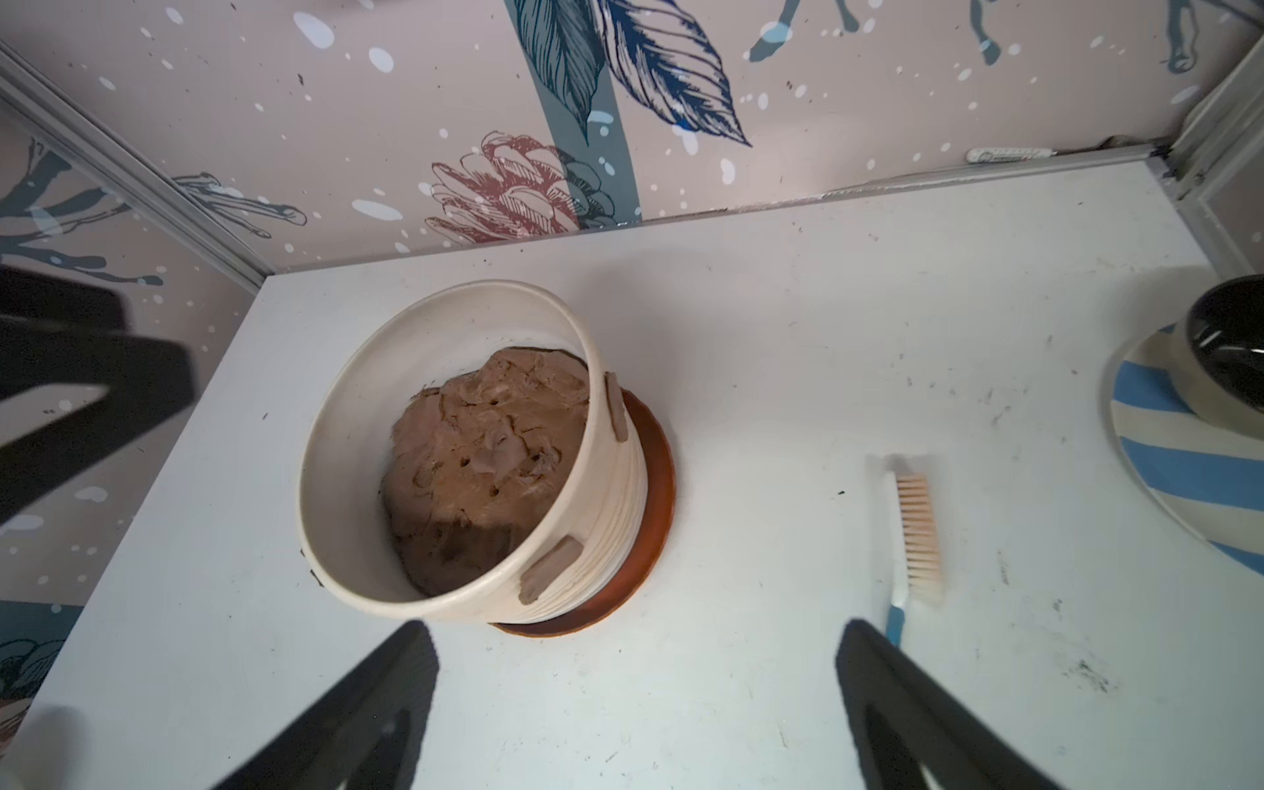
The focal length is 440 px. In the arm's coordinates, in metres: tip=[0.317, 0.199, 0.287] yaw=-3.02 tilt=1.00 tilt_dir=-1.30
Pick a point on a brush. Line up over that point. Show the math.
Brush: pixel (915, 538)
Where the gripper would land: (714, 658)
Error right in the picture ≈ 0.146 m
Error up in the picture ≈ 0.069 m
Picture right, in the arm's axes = (cos(yaw), sin(yaw)) = (cos(-3.02), sin(-3.02)) = (-0.993, -0.121)
Picture up, in the arm's axes = (-sin(yaw), cos(yaw)) = (0.121, -0.993)
Move = error right × picture right + error up × picture up = 0.146 × (-0.993, -0.121) + 0.069 × (0.121, -0.993) = (-0.137, -0.086) m
Target = tip + move = (0.317, 0.199) + (-0.137, -0.086) = (0.180, 0.113) m
Distance to move = √((-0.137)² + (-0.086)²) = 0.162 m
Lined up before the move (within 0.02 m)? 0.162 ≥ 0.02, so no
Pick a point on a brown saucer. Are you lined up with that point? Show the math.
Brown saucer: pixel (594, 610)
Where the gripper would land: (714, 658)
Error right in the picture ≈ -0.086 m
Error up in the picture ≈ 0.029 m
Picture right, in the arm's axes = (cos(yaw), sin(yaw)) = (cos(-3.02), sin(-3.02)) = (-0.993, -0.121)
Picture up, in the arm's axes = (-sin(yaw), cos(yaw)) = (0.121, -0.993)
Move = error right × picture right + error up × picture up = -0.086 × (-0.993, -0.121) + 0.029 × (0.121, -0.993) = (0.089, -0.018) m
Target = tip + move = (0.317, 0.199) + (0.089, -0.018) = (0.406, 0.181) m
Distance to move = √(0.089² + (-0.018)²) = 0.091 m
Lined up (within 0.02 m)? 0.091 ≥ 0.02, so no
